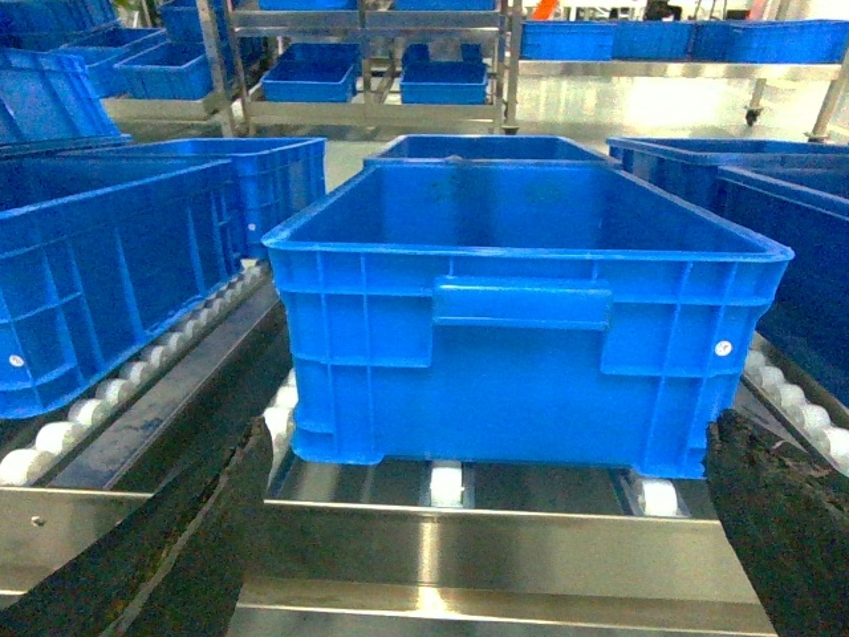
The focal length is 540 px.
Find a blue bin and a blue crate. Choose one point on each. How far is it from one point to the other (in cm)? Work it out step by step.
Blue bin: pixel (682, 166), depth ≈ 76.9 cm
Blue crate: pixel (499, 312), depth ≈ 30.6 cm
Difference in the image plane ≈ 39.3 cm
Depth difference = 76.9 − 30.6 = 46.3 cm
Total distance = √(difference in the image plane² + depth difference²) = √(39.3² + 46.3²) = 60.7 cm
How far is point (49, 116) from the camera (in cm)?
92.5
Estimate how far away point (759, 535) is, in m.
0.086
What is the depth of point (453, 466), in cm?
38.2
